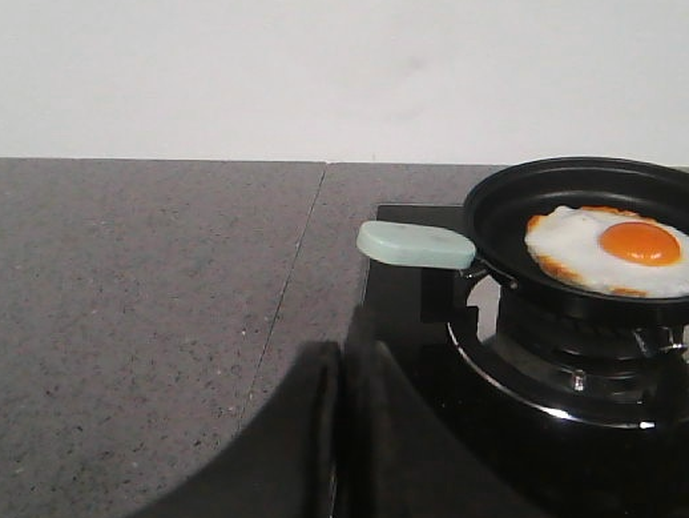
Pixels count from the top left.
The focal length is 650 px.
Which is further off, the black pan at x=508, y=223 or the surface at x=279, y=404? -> the black pan at x=508, y=223
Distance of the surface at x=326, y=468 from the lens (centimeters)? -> 8.4 centimeters
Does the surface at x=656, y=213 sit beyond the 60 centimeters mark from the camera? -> nope
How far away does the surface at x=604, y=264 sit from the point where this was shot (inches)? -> 14.4 inches
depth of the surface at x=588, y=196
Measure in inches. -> 17.8 inches
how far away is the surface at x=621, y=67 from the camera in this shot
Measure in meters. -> 0.604 meters
